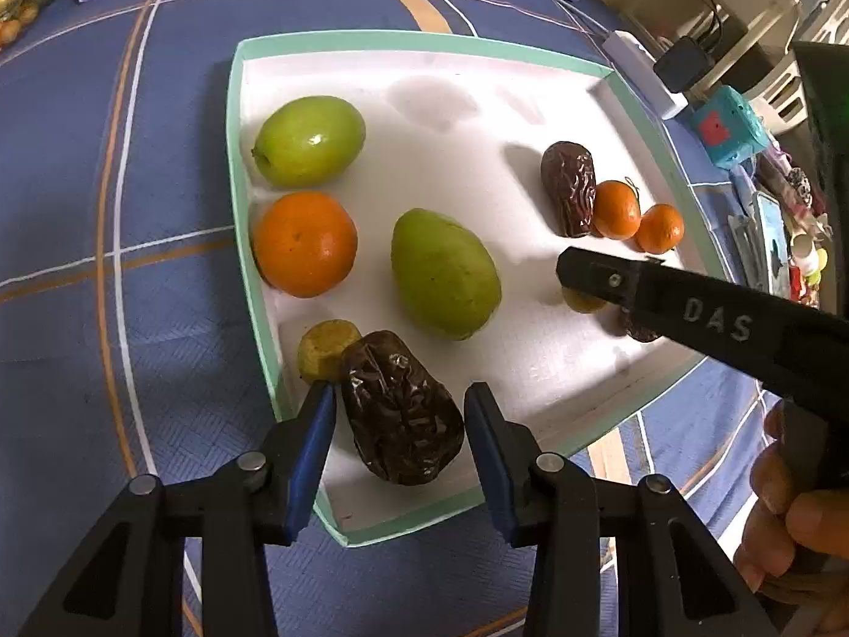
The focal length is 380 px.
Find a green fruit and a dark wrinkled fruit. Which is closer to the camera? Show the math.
Green fruit: at (446, 275), depth: about 13.0 cm
Dark wrinkled fruit: at (405, 419), depth: about 10.5 cm
Comparison: 10.5 < 13.0
Answer: dark wrinkled fruit
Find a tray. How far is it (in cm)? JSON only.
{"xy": [463, 118], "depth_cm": 20.5}
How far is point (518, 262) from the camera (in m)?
0.18
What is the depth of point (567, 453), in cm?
12.6
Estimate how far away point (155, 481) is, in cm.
6.3
